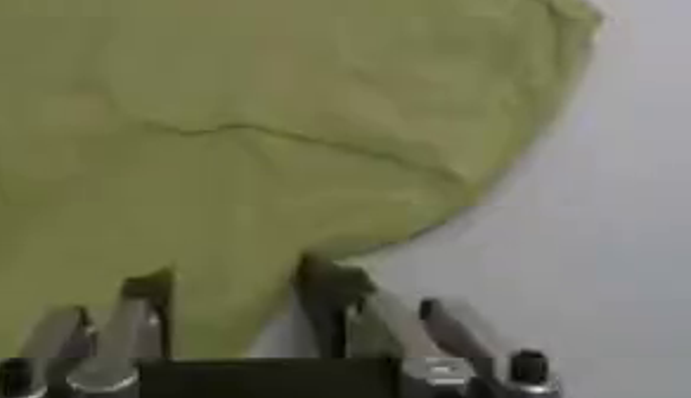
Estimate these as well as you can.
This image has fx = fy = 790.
How far is the point at (389,238) from where the picture was taken? In cm, please.
=> 23.6 cm
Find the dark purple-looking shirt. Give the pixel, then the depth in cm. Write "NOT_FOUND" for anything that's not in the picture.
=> NOT_FOUND
At which pixel can you see the shirt, and how far away, in cm? Write "NOT_FOUND" for anything that's not in the picture.
=> (150,8), 33.2 cm
